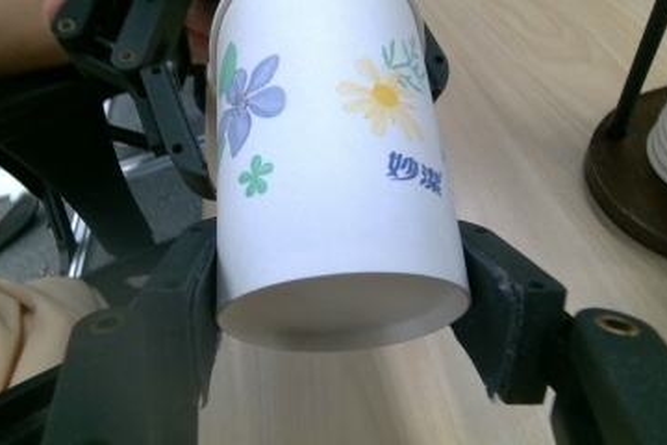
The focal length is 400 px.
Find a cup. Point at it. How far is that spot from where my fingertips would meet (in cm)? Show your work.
Where the fingertips would meet: at (329, 245), depth ≈ 11.2 cm
Cup: at (332, 186), depth ≈ 6.7 cm
Forward = object depth − fingertip depth = 6.7 − 11.2 = -4.5 cm
Right of the fingertips ≈ -0.3 cm
Down from the fingertips ≈ -1.2 cm
Straight-line distance = √(forward² + right² + down²) = √((-4.5)² + (-0.3)² + (-1.2)²) = 4.7 cm
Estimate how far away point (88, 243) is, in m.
1.201
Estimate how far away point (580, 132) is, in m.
0.213
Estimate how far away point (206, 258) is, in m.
0.078
